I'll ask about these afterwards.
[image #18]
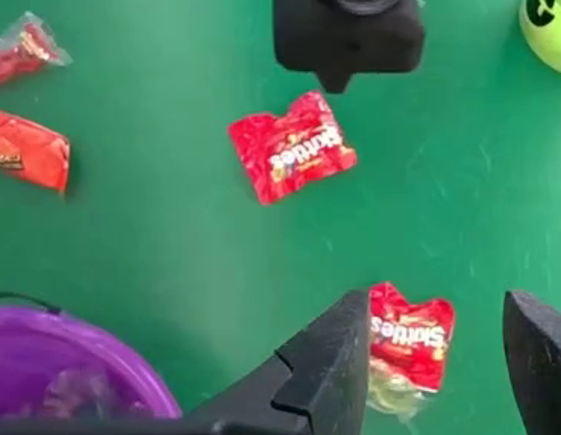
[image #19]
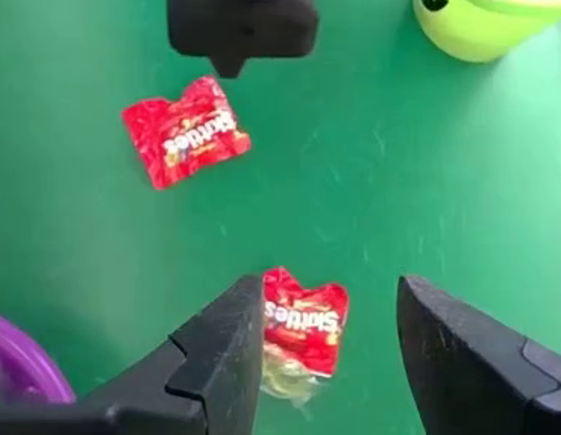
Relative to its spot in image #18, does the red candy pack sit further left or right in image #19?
left
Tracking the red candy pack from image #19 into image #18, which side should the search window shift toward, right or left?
right
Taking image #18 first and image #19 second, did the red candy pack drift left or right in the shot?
left
